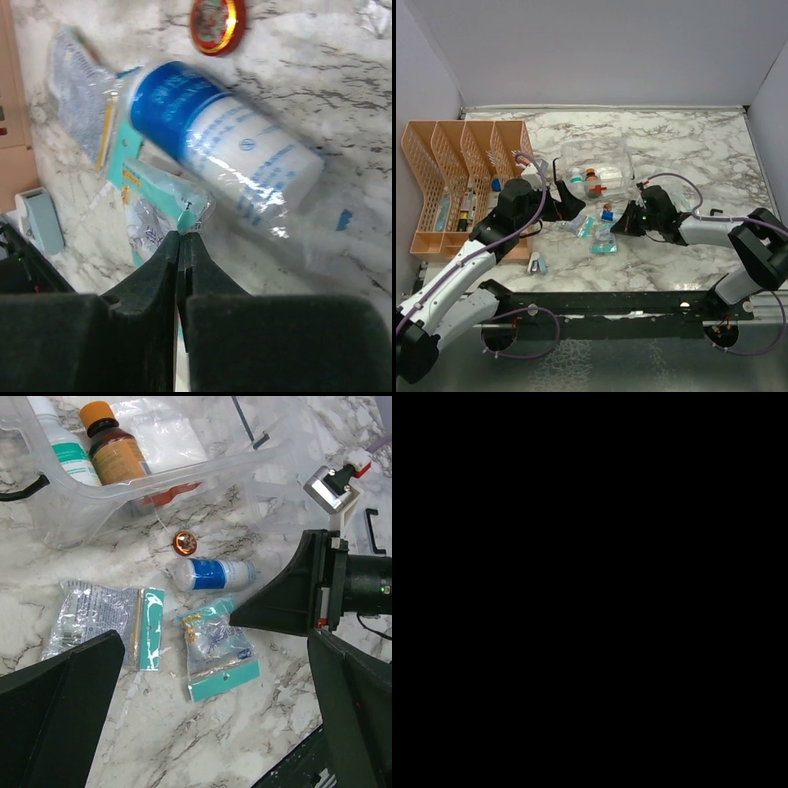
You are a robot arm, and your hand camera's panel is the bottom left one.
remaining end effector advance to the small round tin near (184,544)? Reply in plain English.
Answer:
Close to 7.0 inches.
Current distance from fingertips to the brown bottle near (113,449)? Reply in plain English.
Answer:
Looks like 8.2 inches.
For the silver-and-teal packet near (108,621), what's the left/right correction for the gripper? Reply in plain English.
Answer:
About 3.8 inches left, I think.
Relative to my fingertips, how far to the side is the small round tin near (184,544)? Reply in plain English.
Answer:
Close to 1.5 inches left.
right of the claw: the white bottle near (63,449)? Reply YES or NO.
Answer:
NO
